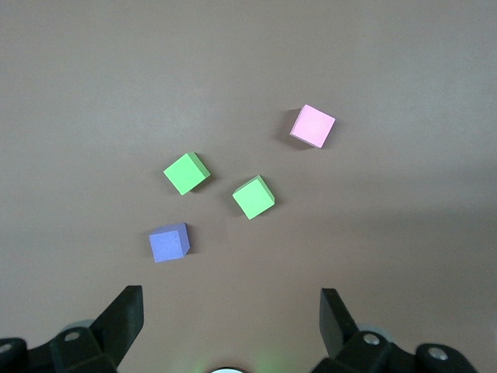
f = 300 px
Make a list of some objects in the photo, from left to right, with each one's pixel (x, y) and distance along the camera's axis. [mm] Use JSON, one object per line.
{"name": "blue cube", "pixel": [168, 242], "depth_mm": 613}
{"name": "green cube", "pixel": [189, 171], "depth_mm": 584}
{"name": "green cube", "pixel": [254, 196], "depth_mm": 585}
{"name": "pink cube", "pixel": [311, 126], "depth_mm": 563}

